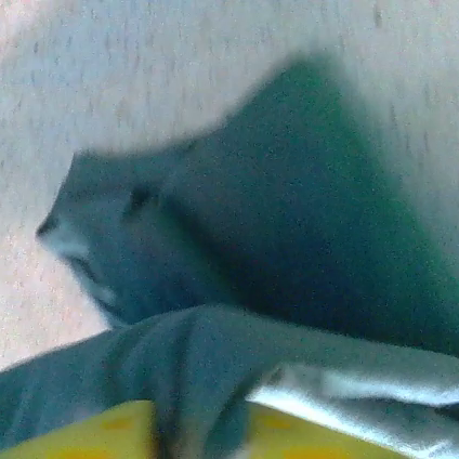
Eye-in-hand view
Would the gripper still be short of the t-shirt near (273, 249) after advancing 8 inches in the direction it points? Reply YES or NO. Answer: NO.
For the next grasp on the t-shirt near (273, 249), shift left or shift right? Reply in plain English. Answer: right
